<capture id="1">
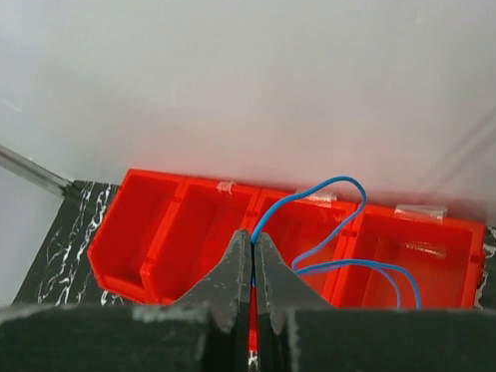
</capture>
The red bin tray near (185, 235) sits 54.0 cm from the camera.
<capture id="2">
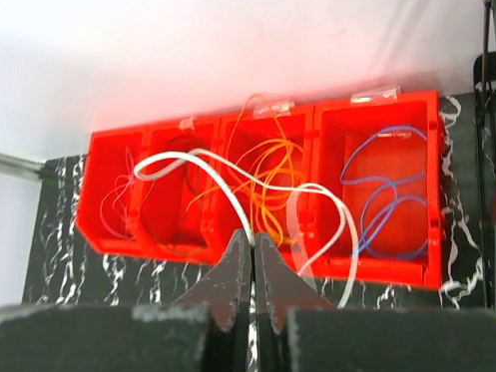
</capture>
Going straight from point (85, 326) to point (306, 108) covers 40.3 cm.
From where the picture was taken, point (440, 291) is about 38.2 cm away.
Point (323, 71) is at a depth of 39.1 cm.
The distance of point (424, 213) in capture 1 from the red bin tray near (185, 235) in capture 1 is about 31.0 cm.
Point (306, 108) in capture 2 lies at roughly 41.8 cm from the camera.
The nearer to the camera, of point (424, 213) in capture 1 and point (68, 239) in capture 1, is point (424, 213) in capture 1.
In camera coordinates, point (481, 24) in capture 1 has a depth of 20.4 cm.
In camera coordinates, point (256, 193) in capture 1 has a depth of 47.8 cm.
